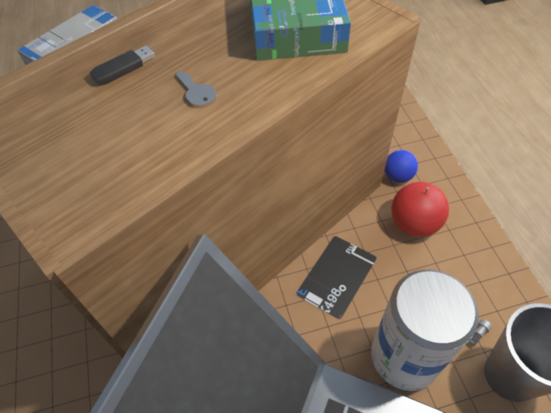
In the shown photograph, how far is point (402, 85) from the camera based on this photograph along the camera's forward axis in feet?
1.482

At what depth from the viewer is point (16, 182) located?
0.313 m

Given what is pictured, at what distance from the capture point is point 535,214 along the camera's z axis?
1.491 m

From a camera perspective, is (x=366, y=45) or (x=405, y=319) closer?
(x=405, y=319)

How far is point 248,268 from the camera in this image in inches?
17.91

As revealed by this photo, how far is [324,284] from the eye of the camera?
50.9 cm

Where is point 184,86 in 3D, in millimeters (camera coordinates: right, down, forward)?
(-69, -91, 361)

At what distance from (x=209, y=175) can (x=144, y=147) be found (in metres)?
0.051

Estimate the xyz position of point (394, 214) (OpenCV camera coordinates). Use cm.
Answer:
(13.0, 0.9, 52.1)

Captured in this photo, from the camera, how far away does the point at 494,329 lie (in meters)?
0.477

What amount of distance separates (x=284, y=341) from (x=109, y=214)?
18.9 cm

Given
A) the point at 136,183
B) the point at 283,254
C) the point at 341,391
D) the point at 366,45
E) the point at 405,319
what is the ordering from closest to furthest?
the point at 136,183 → the point at 405,319 → the point at 366,45 → the point at 341,391 → the point at 283,254

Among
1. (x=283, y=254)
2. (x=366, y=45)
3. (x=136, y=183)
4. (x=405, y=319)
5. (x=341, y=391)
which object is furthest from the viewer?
(x=283, y=254)

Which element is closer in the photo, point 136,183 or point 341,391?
point 136,183

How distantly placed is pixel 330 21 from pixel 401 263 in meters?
0.277

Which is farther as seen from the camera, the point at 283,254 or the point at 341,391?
the point at 283,254

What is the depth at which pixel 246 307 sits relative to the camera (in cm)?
36.7

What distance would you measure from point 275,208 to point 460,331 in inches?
6.95

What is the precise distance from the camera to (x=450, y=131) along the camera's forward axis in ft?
5.595

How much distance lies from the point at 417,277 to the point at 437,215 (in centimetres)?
14.3

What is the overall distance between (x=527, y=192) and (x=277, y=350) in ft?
4.638

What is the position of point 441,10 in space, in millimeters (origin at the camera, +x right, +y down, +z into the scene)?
(737, -872, 2126)

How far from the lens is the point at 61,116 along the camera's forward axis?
0.348m
